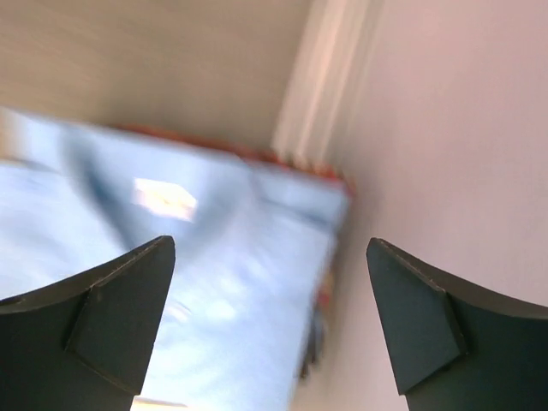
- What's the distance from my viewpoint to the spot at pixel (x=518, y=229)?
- Around 17.2 cm.
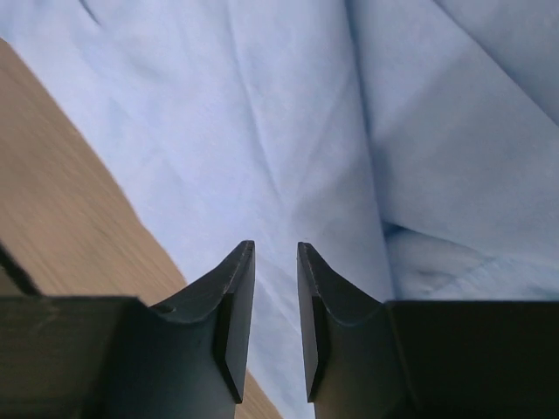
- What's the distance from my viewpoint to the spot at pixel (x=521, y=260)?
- Around 17.1 cm.
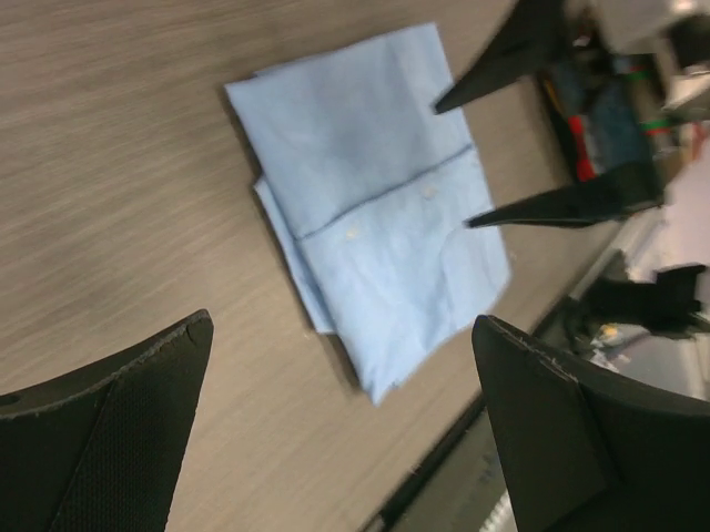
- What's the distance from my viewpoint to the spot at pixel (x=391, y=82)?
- Around 36.9 cm.
